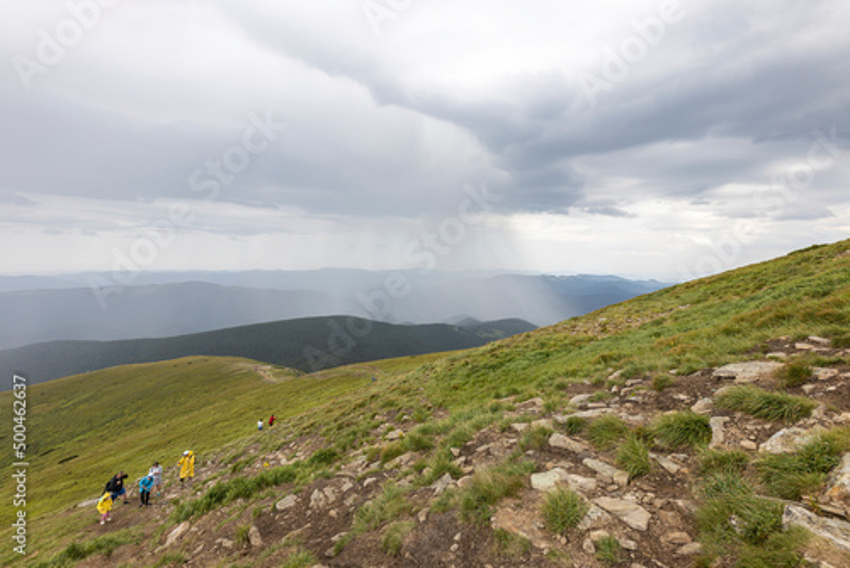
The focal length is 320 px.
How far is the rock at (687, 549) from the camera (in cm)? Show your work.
Endpoints: (675, 552), (702, 546)
True span ≈ 39.1 cm
Span in pixels = √((702 − 675)² + (552 − 546)²) = 28 px
Distance from the camera = focal length × true span ÷ span in pixels = 320 × 39.1 ÷ 28 = 446.9 cm
